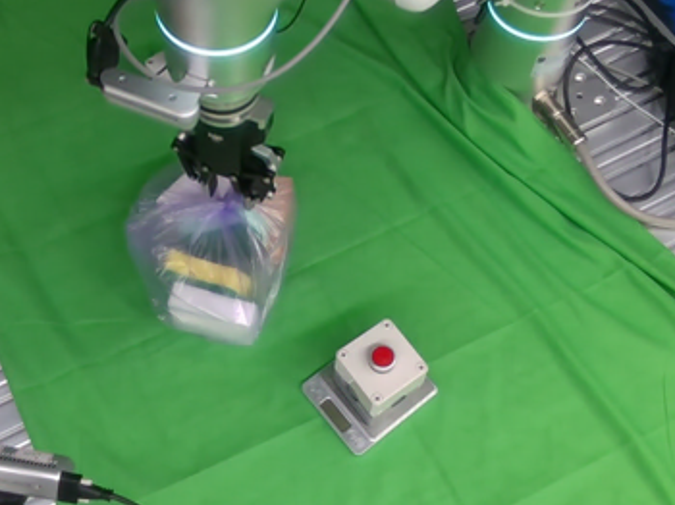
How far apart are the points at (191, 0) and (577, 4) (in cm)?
56.1
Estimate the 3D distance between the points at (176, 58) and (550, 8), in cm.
50.3
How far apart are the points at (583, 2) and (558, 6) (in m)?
0.037
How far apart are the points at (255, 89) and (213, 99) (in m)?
0.038
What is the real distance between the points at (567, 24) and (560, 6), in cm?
4.1
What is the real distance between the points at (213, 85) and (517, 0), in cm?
46.2
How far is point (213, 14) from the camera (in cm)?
67.5
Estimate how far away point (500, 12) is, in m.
1.081
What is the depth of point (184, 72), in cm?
75.4
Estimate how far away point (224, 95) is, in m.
0.770
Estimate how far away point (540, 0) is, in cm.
102.9
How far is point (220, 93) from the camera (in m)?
0.767
